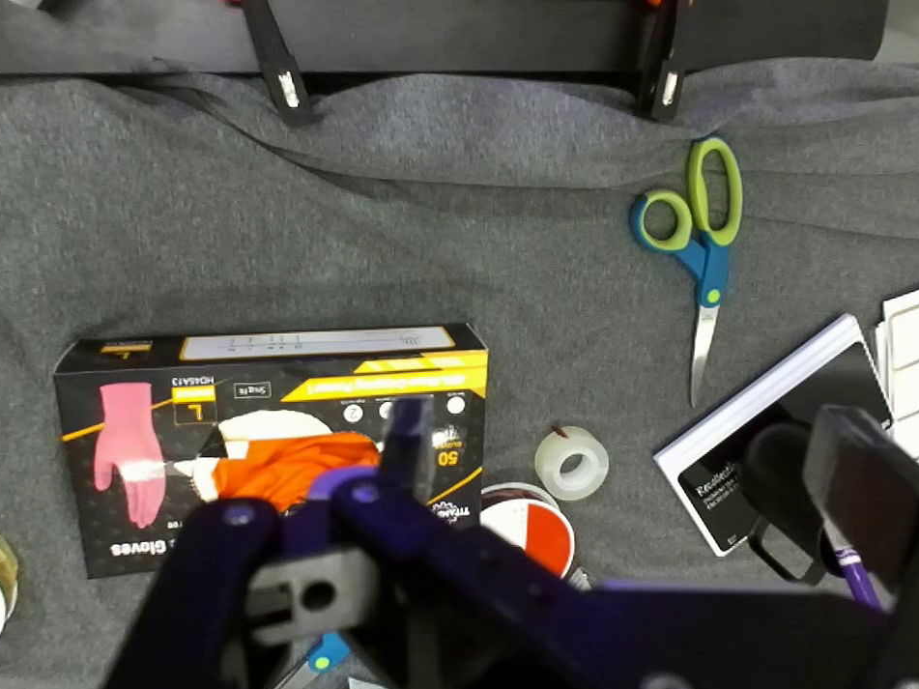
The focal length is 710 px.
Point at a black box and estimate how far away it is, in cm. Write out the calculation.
Location: (313, 383)
Edges: (67, 462), (484, 408)
Size in pixels = sqrt((484 - 67)^2 + (462 - 408)^2) = 420 px
Actual size ≈ 23.9 cm
Depth = focal length * actual size / size in pixels = 710 * 23.9 / 420 = 40.4 cm
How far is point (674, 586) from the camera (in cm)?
64.2
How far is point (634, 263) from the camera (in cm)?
52.0
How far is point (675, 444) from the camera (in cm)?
57.9
